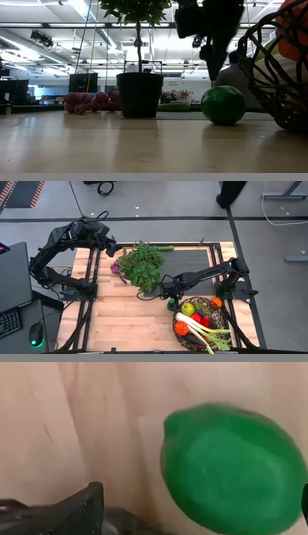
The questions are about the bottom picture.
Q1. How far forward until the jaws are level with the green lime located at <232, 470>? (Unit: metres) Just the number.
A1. 0.030

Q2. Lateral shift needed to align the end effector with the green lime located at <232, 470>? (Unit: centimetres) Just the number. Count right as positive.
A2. +1.5

